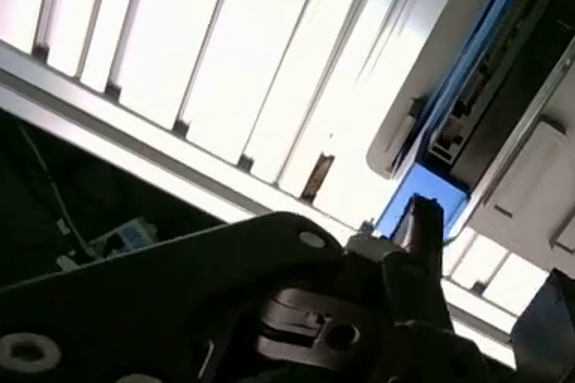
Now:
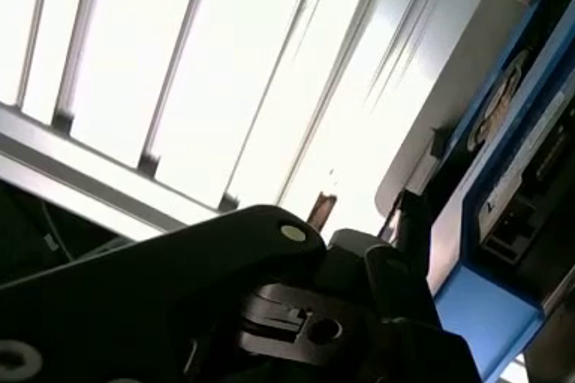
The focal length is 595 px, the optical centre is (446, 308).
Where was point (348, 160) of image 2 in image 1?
[344, 124]
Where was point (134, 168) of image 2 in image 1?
[169, 130]
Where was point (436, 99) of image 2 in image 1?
[416, 74]
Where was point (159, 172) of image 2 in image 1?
[189, 134]
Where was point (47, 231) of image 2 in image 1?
[59, 215]
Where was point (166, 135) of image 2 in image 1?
[197, 103]
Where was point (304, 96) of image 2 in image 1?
[310, 71]
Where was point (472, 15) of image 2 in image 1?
[444, 7]
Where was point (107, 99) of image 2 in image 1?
[149, 71]
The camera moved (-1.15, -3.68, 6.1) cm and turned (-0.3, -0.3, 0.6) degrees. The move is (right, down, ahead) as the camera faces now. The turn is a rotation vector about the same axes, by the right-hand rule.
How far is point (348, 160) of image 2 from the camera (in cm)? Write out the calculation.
Match in image 1: (344, 124)
Lens distortion: small
With the camera's turn undone = (344, 124) rotated by (0.3, 0.3, -0.6) degrees = (345, 122)
Disparity in y = 122 - 160 = -38 px
Pixels from centre = 122 - 308 = -186 px
Depth = (focal length * move down - pixels from centre * move ahead) / disparity = (595 * (-3.68) - (-186) * 6.1) / (-38) = (-2189.6 - (-1134.6)) / (-38) = -1055 / (-38) = 27.8 cm
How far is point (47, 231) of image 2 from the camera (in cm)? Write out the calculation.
Match in image 1: (59, 215)
Lens distortion: too large to triangulate
Depth by eye ~ 116.0 cm
